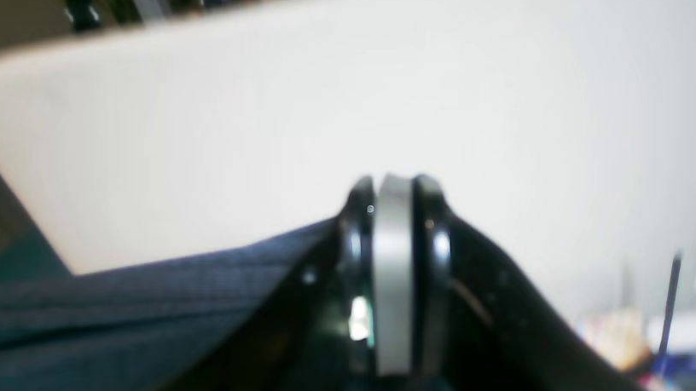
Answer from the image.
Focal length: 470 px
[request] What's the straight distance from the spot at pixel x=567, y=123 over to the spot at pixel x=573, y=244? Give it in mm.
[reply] 141 millimetres.
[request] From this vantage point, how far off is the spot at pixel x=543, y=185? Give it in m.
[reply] 0.456 metres.
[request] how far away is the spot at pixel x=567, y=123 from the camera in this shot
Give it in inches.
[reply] 16.7 inches.
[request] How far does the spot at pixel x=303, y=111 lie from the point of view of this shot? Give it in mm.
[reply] 447 millimetres.
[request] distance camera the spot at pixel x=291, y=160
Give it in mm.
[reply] 472 millimetres.
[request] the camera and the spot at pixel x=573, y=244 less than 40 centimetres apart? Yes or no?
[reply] No.
